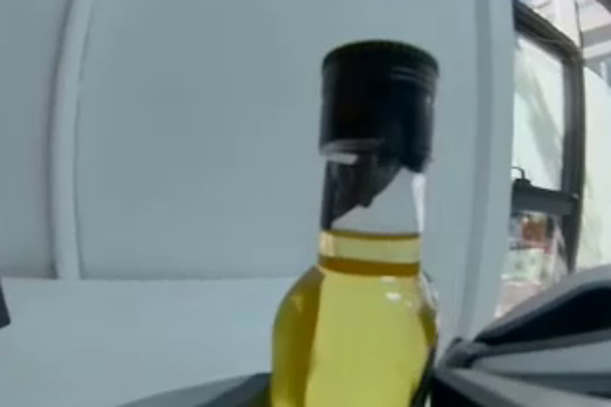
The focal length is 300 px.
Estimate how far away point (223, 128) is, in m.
0.49
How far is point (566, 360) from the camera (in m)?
0.10
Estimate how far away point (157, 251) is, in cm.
48.4
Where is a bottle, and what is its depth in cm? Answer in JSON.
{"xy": [356, 326], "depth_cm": 9.2}
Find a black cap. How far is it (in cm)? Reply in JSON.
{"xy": [377, 86], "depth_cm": 8.5}
